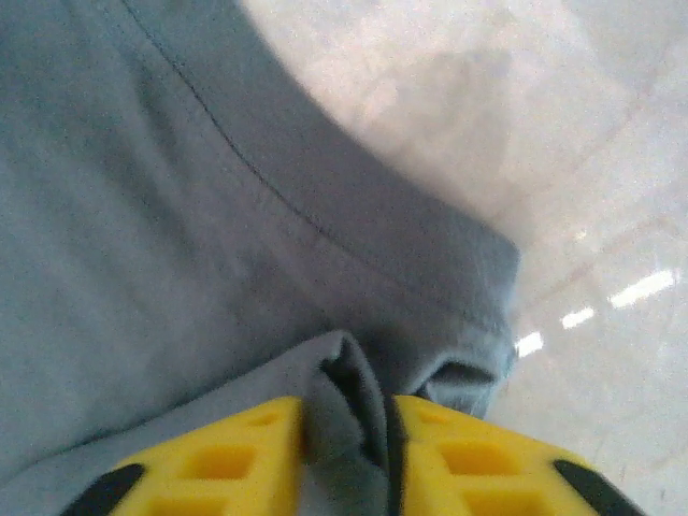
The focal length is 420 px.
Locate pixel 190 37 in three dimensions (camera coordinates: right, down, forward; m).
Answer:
(-0.040, -0.059, 0.112)

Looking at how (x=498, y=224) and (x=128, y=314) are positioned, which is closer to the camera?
(x=498, y=224)

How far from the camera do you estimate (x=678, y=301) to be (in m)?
0.11

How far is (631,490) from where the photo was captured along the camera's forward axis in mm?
134

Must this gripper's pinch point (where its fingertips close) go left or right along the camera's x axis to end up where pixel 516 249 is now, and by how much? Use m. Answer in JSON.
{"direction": "right", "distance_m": 0.048}

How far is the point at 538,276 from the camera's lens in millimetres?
118

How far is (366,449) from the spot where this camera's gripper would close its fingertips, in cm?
0.8

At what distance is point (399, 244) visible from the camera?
0.377ft

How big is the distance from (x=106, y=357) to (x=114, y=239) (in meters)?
0.05

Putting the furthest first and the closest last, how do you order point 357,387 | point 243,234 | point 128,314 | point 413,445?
point 128,314 → point 243,234 → point 357,387 → point 413,445

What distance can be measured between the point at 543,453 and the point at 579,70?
0.09 meters

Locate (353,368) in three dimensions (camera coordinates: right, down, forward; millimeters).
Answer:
(3, 27, 103)

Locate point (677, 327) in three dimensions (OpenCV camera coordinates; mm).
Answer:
(92, 18, 114)

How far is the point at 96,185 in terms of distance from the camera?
0.13 meters

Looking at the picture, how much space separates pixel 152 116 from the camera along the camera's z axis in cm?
11.9

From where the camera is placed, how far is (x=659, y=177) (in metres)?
0.10

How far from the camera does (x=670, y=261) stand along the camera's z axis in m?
0.11

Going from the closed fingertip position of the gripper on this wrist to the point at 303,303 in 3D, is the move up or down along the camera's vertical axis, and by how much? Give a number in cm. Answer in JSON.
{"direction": "up", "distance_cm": 2.2}

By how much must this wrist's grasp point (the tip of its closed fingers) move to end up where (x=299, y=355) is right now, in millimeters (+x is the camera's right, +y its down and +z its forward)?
(-12, -9, 22)

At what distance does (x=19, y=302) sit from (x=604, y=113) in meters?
0.20

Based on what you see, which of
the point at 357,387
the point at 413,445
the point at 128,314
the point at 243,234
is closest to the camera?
the point at 413,445

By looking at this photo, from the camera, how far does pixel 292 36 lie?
111 millimetres

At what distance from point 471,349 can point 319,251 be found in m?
0.05

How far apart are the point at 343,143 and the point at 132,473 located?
3.48 inches

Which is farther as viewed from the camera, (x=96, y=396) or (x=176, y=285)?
(x=96, y=396)

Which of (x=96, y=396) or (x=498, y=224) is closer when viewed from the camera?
(x=498, y=224)

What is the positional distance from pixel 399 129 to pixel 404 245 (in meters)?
0.03
